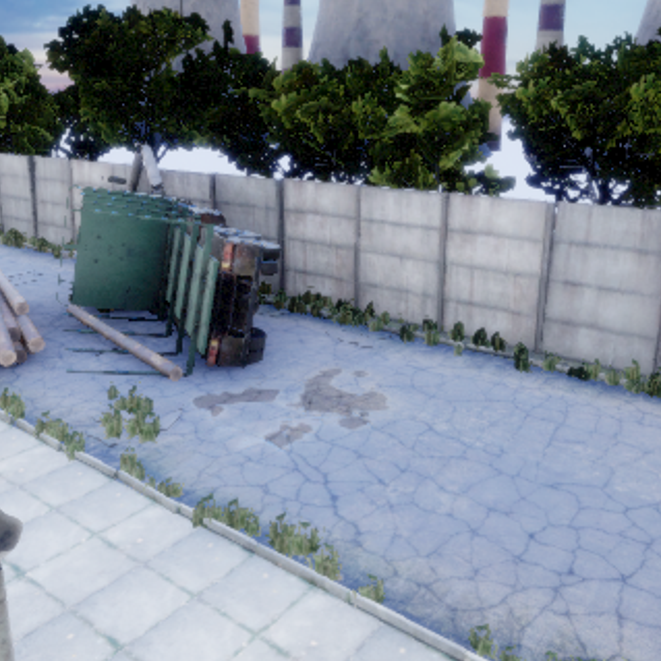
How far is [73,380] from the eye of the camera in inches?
573

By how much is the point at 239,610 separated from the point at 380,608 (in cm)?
163

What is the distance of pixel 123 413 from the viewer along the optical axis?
511 inches

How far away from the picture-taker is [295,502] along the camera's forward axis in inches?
396

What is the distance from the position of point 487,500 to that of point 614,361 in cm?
684

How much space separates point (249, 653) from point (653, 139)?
647 inches

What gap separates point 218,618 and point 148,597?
0.95 meters

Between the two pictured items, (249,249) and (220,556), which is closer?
(220,556)

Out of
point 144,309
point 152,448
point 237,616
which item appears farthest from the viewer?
point 144,309

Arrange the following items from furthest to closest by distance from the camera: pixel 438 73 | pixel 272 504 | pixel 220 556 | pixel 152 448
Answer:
pixel 438 73
pixel 152 448
pixel 272 504
pixel 220 556

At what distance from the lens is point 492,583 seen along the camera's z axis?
836cm

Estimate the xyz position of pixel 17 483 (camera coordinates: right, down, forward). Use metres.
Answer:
(-4.77, 2.31, 10.59)

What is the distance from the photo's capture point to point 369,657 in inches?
286

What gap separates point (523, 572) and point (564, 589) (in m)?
0.53

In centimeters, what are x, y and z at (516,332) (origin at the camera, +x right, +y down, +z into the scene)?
(470, 2, 1650)

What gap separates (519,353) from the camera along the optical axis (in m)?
15.1

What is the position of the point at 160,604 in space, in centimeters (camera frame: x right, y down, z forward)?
(-196, 316, 808)

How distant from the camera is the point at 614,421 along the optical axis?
12674mm

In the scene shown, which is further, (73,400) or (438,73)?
(438,73)

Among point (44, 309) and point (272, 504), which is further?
point (44, 309)

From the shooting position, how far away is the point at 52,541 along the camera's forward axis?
9209mm

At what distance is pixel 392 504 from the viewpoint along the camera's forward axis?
10.0 m

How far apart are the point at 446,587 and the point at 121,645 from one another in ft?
12.3
